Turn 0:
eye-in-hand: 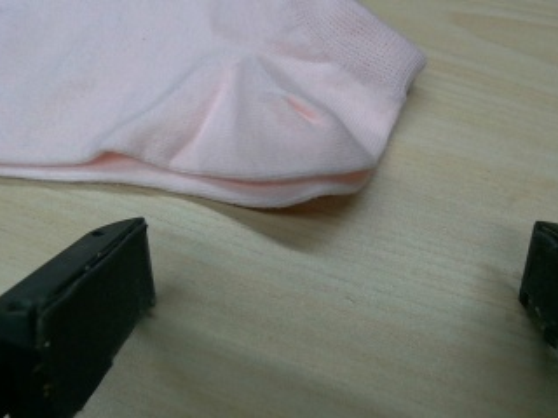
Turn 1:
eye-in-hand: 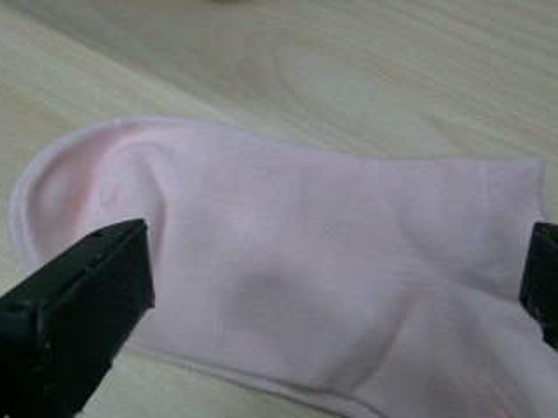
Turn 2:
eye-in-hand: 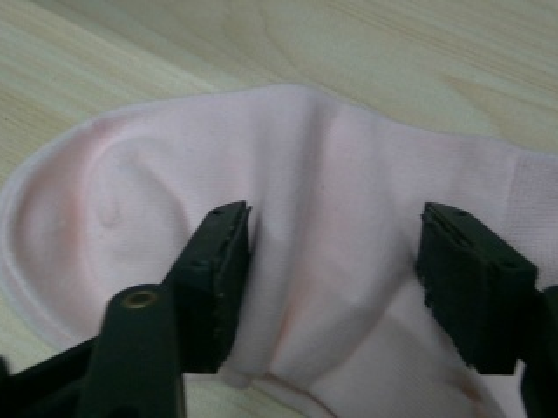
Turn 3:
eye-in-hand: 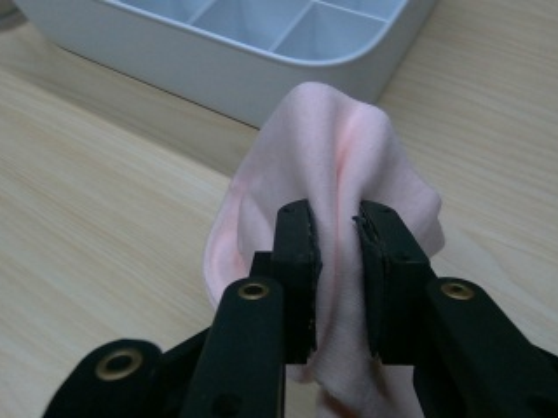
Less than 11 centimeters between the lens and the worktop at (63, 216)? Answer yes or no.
no
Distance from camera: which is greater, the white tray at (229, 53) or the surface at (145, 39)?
surface at (145, 39)
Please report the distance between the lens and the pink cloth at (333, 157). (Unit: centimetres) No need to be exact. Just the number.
10
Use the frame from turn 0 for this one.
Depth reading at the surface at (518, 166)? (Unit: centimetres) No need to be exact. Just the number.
11
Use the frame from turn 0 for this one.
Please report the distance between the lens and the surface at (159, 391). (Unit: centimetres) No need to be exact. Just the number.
9
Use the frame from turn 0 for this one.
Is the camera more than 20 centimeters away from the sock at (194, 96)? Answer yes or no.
no
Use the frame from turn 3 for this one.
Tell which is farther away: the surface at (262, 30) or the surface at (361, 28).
surface at (262, 30)
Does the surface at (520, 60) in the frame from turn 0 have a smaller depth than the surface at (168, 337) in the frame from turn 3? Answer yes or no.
yes
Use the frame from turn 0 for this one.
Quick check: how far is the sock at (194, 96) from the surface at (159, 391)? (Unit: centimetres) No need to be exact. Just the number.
9
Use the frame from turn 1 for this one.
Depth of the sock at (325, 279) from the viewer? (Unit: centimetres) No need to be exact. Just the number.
13
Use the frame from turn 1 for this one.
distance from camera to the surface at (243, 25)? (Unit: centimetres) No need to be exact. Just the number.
16
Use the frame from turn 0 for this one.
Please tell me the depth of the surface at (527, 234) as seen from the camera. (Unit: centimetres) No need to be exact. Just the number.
10
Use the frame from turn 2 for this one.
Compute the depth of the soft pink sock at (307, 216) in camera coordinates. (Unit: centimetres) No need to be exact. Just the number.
10
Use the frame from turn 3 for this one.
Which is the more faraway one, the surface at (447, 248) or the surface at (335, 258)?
surface at (447, 248)
